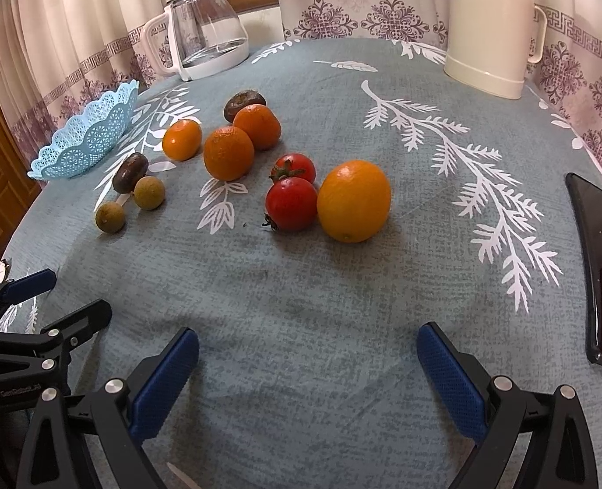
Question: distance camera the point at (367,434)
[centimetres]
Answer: 8.3 cm

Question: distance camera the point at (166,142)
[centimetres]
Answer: 21.0 cm

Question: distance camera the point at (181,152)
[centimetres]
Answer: 21.4 cm

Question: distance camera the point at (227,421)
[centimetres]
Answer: 9.2 cm

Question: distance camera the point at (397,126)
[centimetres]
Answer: 20.0 cm

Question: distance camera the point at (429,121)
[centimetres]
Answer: 20.1 cm

